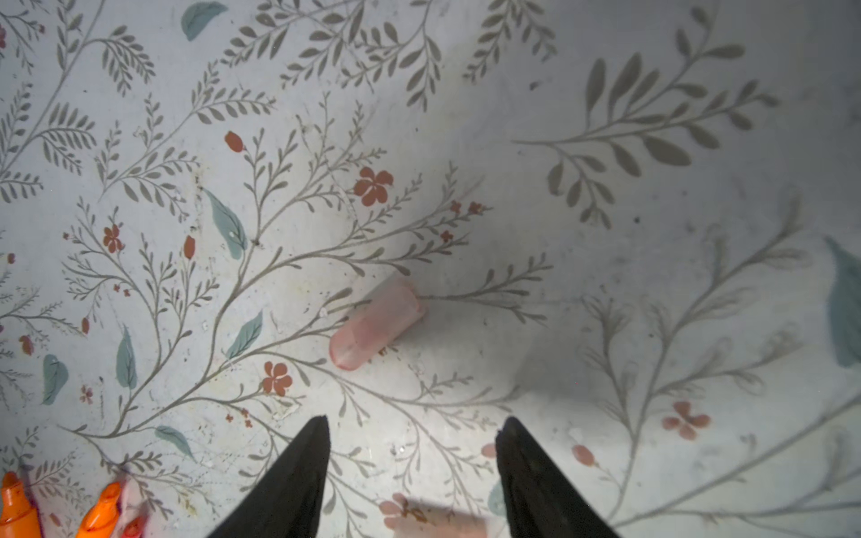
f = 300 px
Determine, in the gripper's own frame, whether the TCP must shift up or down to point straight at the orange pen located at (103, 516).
down
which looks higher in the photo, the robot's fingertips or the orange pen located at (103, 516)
the robot's fingertips
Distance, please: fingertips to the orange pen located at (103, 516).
192 mm
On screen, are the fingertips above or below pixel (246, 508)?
above
